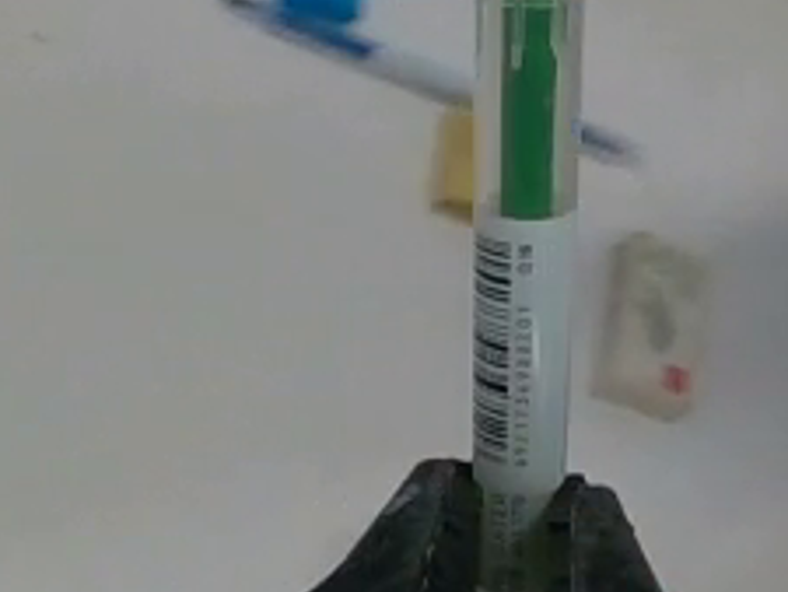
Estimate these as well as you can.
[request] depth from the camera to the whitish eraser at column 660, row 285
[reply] 45 centimeters.
